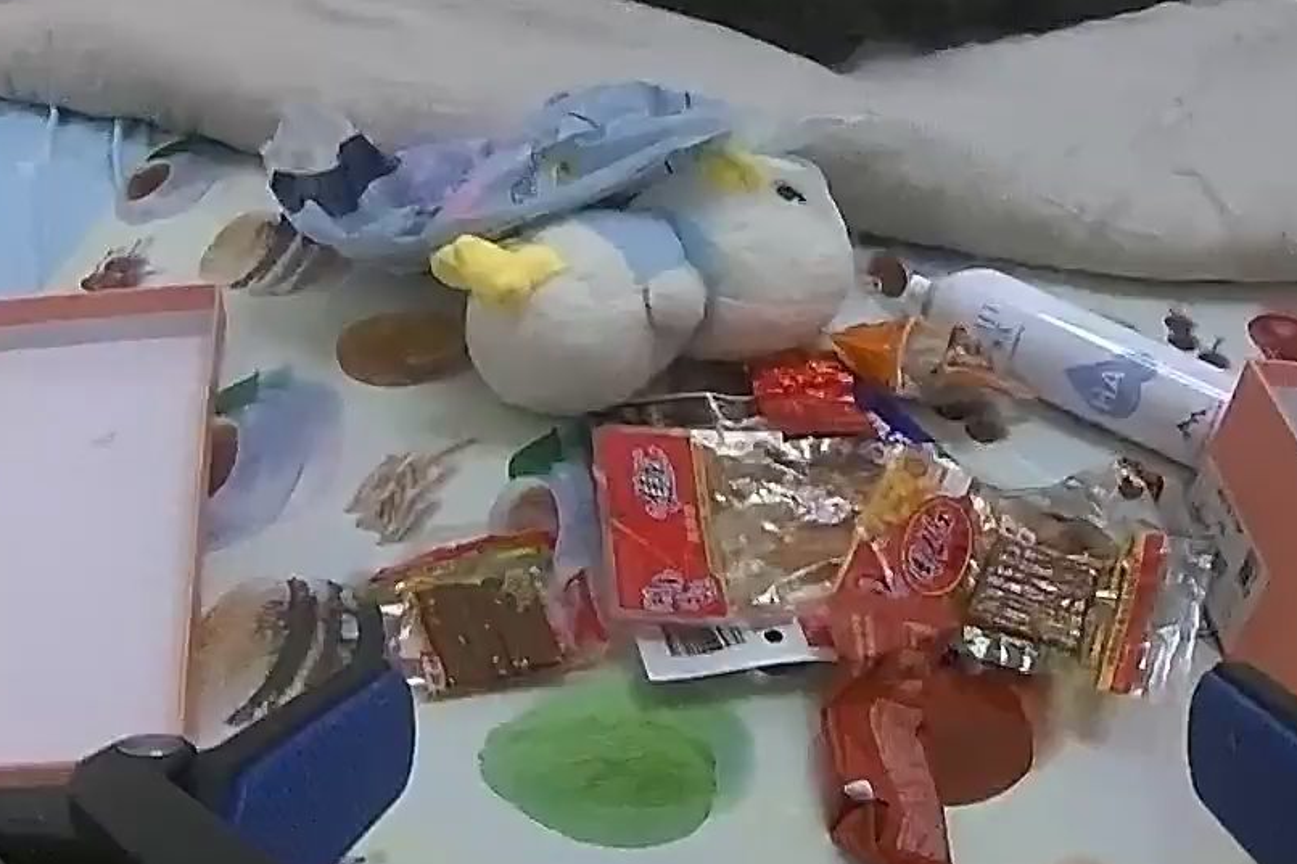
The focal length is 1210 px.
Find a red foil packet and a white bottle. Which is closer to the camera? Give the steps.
Red foil packet: at (882, 794), depth ≈ 44.1 cm
White bottle: at (1061, 351), depth ≈ 67.2 cm
Depths: 44.1 < 67.2
Answer: red foil packet
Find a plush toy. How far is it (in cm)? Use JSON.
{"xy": [729, 256], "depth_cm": 61.8}
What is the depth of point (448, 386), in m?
0.616
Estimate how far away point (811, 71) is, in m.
0.828
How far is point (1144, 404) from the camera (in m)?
0.657
